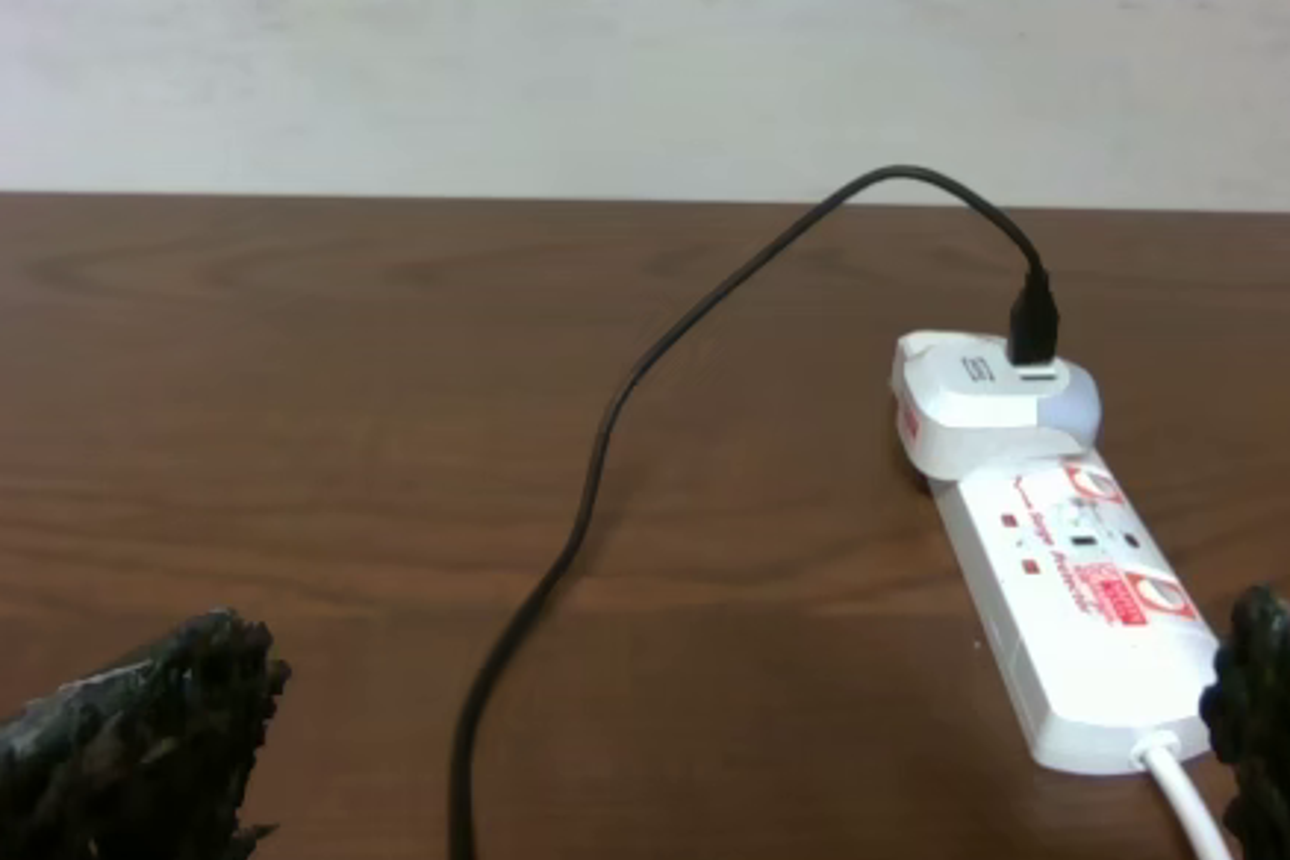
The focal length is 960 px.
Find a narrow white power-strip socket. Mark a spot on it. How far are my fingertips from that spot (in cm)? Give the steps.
Where the fingertips would meet: pixel (717, 697), depth ≈ 9.5 cm
Narrow white power-strip socket: pixel (1097, 631), depth ≈ 28.3 cm
Ahead = object depth − fingertip depth = 28.3 − 9.5 = 18.8 cm
Right of the fingertips ≈ 11.3 cm
Down from the fingertips ≈ 5.0 cm
Straight-line distance = √(ahead² + right² + down²) = √(18.8² + 11.3² + 5.0²) = 22.5 cm
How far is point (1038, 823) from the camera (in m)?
0.25
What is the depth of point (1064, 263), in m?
0.54
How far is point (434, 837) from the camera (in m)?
0.25
